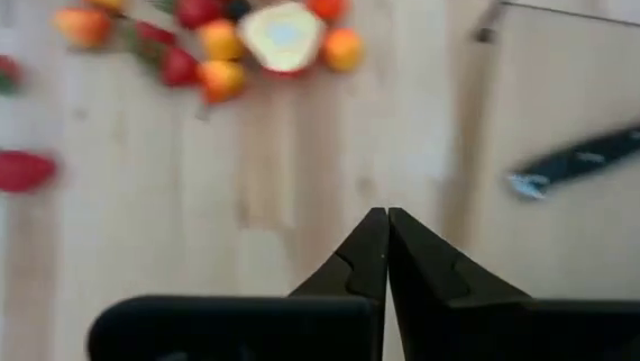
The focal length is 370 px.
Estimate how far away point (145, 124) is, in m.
0.284
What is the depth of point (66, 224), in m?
0.275
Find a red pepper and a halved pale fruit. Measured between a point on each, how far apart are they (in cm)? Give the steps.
Red pepper: pixel (24, 170), depth ≈ 26.3 cm
Halved pale fruit: pixel (281, 29), depth ≈ 26.6 cm
Offset in the image plane ≈ 21.4 cm
Depth offset = 26.6 − 26.3 = 0.3 cm
Straight-line distance = √(offset in the image plane² + depth offset²) = √(21.4² + 0.3²) = 21.4 cm
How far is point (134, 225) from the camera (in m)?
0.276
